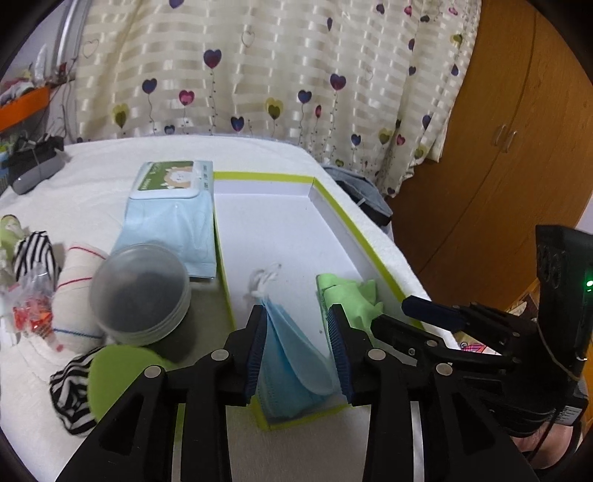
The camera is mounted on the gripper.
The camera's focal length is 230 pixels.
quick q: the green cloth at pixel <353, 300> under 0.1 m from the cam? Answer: No
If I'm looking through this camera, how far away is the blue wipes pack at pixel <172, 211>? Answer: 0.157 m
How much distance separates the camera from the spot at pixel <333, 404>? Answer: 0.135 m
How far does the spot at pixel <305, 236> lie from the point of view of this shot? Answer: 0.272 m
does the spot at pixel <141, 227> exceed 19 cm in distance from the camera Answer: No
